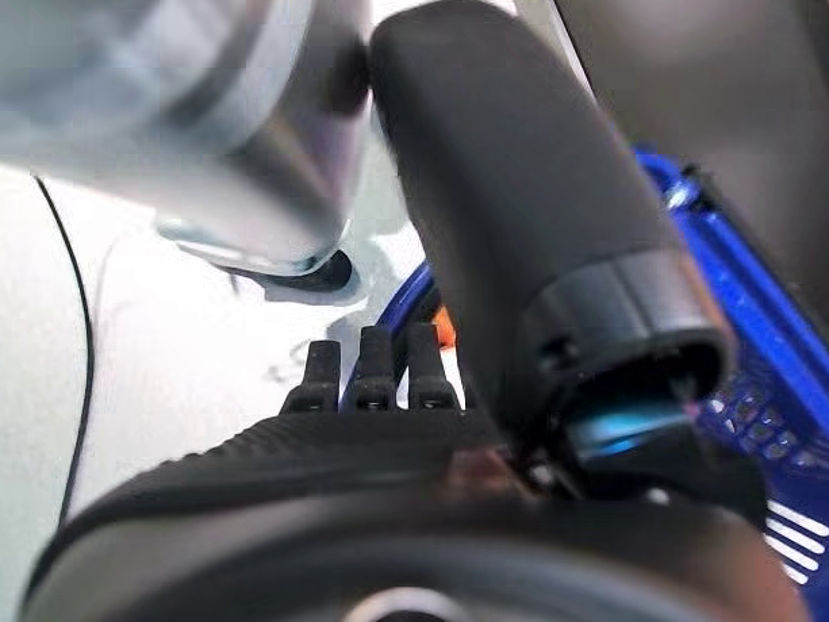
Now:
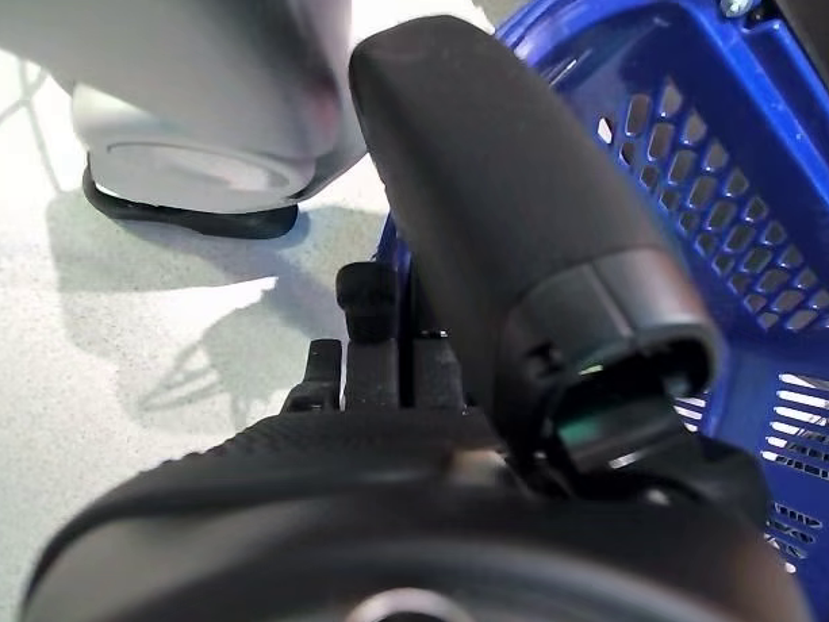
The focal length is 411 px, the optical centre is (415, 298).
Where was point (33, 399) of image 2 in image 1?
[130, 388]
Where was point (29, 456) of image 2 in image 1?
[119, 431]
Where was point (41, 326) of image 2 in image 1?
[146, 334]
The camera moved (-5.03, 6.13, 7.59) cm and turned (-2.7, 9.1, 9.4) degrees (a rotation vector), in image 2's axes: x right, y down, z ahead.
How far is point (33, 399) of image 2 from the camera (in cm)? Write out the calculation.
Same point in image 1: (130, 388)
Lens distortion: small
Corrected for the turn = (130, 388) rotated by (2.7, -9.1, -9.4) degrees = (46, 435)
Shift in y = 435 - 399 = 36 px
Pixels from centre = 435 - 298 = 137 px
Depth = (focal length * move down - pixels from centre * move ahead) / shift = (411 * 6.13 - 137 * 7.59) / 36 = (2519.43 - 1039.83) / 36 = 1479.6 / 36 = 41.1 cm
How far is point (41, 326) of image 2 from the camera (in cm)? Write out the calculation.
Same point in image 1: (146, 334)
Lens distortion: small
Corrected for the turn = (146, 334) rotated by (2.7, -9.1, -9.4) degrees = (53, 372)
Shift in y = 372 - 326 = 46 px
Pixels from centre = 372 - 298 = 74 px
Depth = (focal length * move down - pixels from centre * move ahead) / shift = (411 * 6.13 - 74 * 7.59) / 46 = (2519.43 - 561.66) / 46 = 1957.77 / 46 = 42.6 cm
